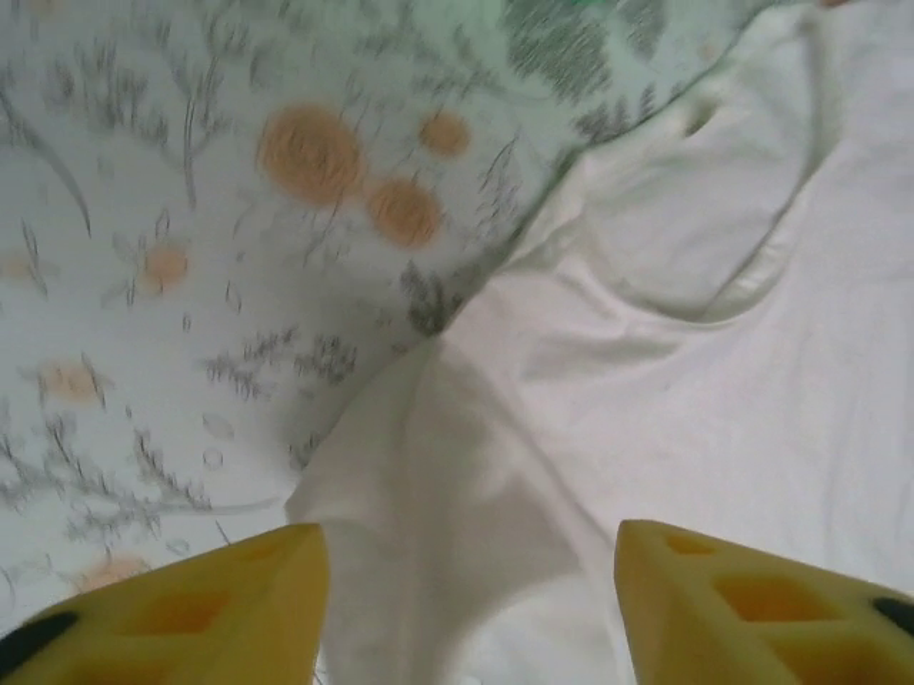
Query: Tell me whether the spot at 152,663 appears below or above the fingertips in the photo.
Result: Below.
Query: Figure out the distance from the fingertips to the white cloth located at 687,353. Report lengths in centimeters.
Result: 20.9 centimetres.
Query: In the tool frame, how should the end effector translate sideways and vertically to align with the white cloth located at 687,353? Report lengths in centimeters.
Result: Right: 10.7 centimetres, down: 5.0 centimetres.
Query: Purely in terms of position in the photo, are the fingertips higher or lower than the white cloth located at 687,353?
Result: Lower.
